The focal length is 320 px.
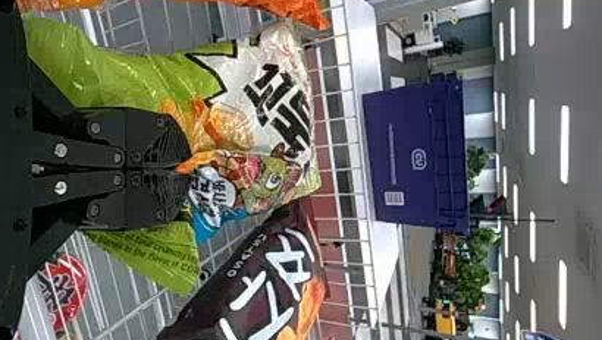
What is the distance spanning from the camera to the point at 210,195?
0.207 m

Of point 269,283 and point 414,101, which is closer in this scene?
point 269,283

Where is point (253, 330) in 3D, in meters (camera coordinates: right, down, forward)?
(-0.033, 0.111, 0.218)

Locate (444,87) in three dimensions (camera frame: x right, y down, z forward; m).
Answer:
(0.448, -0.260, 0.994)

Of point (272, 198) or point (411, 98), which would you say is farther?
point (411, 98)

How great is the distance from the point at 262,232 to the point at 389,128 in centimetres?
93.5

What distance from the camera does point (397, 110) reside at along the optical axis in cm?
108.8

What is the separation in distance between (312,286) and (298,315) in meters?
0.030

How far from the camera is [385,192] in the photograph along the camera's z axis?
46.83 inches

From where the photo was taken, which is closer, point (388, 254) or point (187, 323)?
point (187, 323)

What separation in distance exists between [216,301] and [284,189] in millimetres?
92

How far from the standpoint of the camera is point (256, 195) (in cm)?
22.2

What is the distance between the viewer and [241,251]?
0.842 feet

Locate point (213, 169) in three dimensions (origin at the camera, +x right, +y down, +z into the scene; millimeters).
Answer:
(-56, -1, 204)

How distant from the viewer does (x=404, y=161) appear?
1123 mm

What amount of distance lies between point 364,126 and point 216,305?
40.28 inches

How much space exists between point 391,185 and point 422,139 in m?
0.200

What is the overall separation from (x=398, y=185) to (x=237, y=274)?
1005mm

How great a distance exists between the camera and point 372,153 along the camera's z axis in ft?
3.861

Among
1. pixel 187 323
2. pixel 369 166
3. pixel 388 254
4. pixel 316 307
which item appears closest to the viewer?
pixel 187 323

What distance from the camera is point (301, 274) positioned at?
271mm

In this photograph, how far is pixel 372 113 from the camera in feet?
3.724

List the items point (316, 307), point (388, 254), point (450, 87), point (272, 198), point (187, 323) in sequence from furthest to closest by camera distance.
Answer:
point (388, 254)
point (450, 87)
point (316, 307)
point (272, 198)
point (187, 323)
